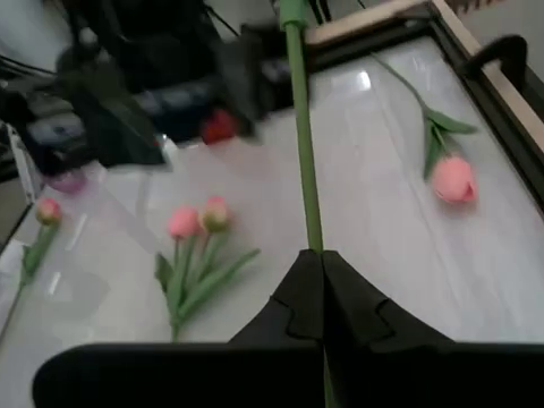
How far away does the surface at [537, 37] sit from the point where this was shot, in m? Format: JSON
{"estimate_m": 1.833}
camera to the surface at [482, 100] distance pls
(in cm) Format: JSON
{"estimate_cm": 40.5}
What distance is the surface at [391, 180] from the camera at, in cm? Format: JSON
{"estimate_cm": 39.6}
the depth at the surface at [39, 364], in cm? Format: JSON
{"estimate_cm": 41.2}
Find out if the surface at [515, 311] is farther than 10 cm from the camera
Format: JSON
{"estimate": true}
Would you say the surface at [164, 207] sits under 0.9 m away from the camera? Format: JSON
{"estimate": true}
